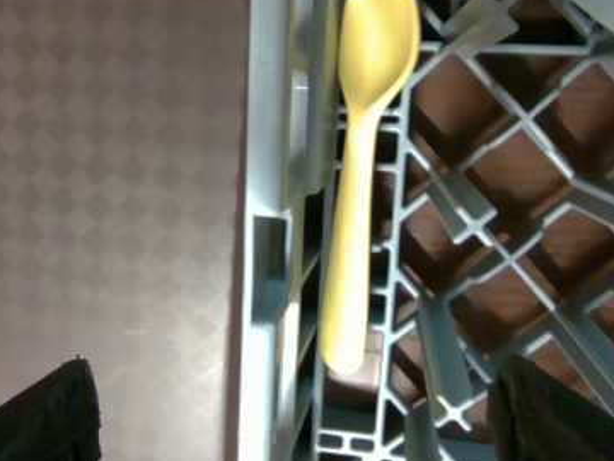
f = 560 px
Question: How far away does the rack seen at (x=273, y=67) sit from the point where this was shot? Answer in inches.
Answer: Its depth is about 5.2 inches.

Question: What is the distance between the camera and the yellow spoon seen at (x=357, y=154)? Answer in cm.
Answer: Its depth is about 20.7 centimetres.

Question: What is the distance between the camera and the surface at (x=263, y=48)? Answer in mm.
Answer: The surface at (x=263, y=48) sits about 133 millimetres away.

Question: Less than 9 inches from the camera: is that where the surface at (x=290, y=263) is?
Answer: yes

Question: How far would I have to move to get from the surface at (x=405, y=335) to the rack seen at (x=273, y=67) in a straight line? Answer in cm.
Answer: 15.2 centimetres

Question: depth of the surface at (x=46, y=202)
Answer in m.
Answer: It's roughly 0.258 metres from the lens.

